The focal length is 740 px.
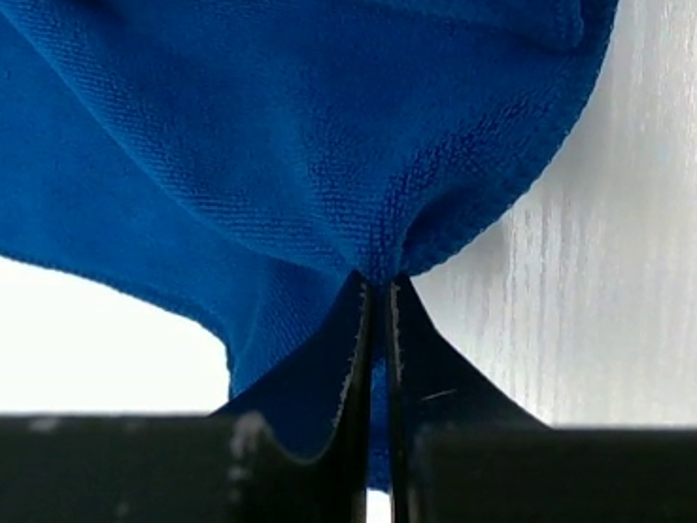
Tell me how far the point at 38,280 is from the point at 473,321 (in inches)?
5.96

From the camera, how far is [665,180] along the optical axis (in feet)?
0.54

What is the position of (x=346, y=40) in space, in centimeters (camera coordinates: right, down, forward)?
(0.0, -4.9, 16.1)

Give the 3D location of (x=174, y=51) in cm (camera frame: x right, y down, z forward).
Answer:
(-4.2, -5.1, 17.7)

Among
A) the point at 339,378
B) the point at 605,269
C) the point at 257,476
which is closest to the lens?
the point at 257,476

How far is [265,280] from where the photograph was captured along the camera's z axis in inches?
7.69

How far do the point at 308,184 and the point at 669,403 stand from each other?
0.362ft

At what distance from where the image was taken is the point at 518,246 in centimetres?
18.6

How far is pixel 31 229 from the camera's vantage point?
22.6 centimetres

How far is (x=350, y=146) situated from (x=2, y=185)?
0.397ft

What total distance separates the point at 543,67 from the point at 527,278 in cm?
6.0

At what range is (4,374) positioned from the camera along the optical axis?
28.9 cm

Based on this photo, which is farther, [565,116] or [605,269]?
[605,269]

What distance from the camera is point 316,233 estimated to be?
6.64 inches

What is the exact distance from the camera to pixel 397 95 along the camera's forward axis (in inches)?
6.14

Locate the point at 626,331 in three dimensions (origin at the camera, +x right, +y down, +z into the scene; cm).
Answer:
(7.1, 1.8, 18.6)

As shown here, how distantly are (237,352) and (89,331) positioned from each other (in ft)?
0.24

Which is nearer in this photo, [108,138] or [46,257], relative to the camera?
[108,138]

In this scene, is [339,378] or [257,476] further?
[339,378]

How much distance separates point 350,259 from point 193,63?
2.52 inches

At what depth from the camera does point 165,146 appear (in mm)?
179

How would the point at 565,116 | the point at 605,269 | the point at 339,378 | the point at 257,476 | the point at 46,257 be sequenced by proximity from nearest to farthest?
the point at 257,476
the point at 339,378
the point at 565,116
the point at 605,269
the point at 46,257

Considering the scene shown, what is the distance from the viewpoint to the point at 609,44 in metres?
0.16
